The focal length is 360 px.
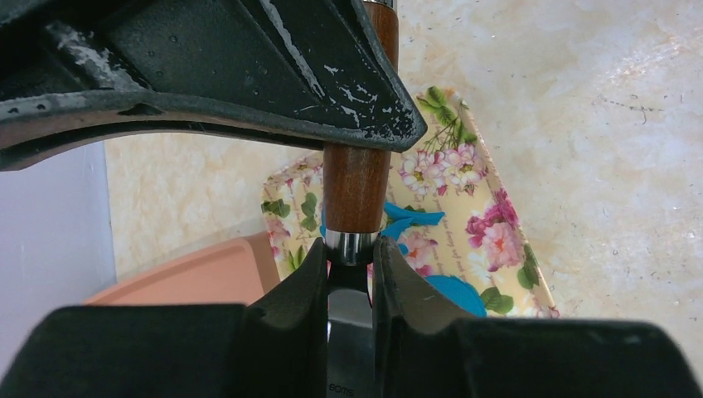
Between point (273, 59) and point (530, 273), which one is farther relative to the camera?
point (530, 273)

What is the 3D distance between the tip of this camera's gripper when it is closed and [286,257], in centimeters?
21.5

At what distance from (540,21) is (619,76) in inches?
2.71

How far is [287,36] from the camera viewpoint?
9.6 cm

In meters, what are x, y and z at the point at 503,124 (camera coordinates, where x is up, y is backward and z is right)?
(0.056, -0.271, 0.111)

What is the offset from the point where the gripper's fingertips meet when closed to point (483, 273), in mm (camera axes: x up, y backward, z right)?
(-36, -116, 94)

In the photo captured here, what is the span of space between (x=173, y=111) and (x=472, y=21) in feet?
0.902

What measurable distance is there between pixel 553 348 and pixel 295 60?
0.090 meters

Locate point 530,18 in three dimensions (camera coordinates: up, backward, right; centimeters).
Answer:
(13.6, -26.7, 13.0)

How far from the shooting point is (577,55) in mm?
251

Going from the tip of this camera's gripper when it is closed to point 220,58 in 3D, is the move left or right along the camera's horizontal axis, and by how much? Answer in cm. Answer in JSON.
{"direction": "left", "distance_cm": 3.4}

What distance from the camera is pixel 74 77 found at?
0.226ft

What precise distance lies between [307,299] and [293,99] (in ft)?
0.174

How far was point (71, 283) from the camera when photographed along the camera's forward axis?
48.4 cm

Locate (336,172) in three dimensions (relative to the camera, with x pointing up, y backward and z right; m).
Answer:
(0.009, -0.121, -0.007)

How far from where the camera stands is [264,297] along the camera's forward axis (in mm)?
87

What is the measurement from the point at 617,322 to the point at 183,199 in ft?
1.555

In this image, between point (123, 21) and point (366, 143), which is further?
point (366, 143)

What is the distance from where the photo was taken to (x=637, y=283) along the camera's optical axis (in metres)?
0.226

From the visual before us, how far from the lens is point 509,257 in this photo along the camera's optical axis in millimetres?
259

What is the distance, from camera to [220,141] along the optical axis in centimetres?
41.7

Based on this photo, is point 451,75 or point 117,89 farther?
point 451,75

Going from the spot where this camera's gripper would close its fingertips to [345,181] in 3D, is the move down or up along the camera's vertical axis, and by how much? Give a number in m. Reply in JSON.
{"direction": "up", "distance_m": 0.025}

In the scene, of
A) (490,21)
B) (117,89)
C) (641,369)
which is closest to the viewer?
(641,369)

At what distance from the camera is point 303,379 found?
0.073 metres

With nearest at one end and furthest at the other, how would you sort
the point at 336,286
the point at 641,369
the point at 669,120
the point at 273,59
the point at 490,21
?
the point at 641,369 < the point at 273,59 < the point at 336,286 < the point at 669,120 < the point at 490,21

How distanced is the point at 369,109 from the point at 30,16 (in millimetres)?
77
